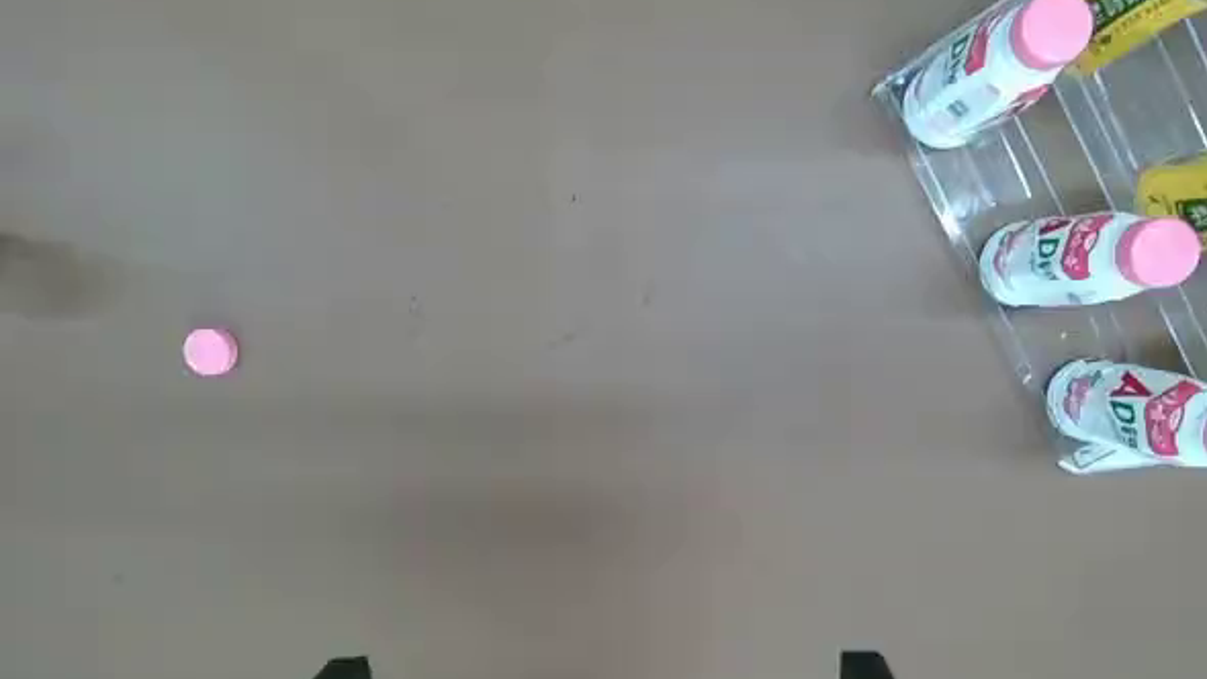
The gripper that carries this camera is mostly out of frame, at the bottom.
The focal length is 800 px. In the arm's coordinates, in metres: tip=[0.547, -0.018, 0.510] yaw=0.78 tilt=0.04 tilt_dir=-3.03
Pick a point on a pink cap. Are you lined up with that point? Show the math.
Pink cap: pixel (1052, 29)
Where the gripper would land: (670, 393)
Gap right in the image ≈ 0.216 m
Gap up in the image ≈ 0.220 m
Image right, in the arm's axes = (cos(yaw), sin(yaw)) = (cos(0.78), sin(0.78)) = (0.711, 0.703)
Image up, in the arm's axes = (-sin(yaw), cos(yaw)) = (-0.703, 0.711)
Move = gap right × image right + gap up × image up = 0.216 × (0.711, 0.703) + 0.220 × (-0.703, 0.711) = (-0.001, 0.308) m
Target = tip + move = (0.547, -0.018) + (-0.001, 0.308) = (0.546, 0.290) m
Length of the move = √((-0.001)² + 0.308²) = 0.308 m
Lined up (within 0.02 m)? 0.308 ≥ 0.02, so no
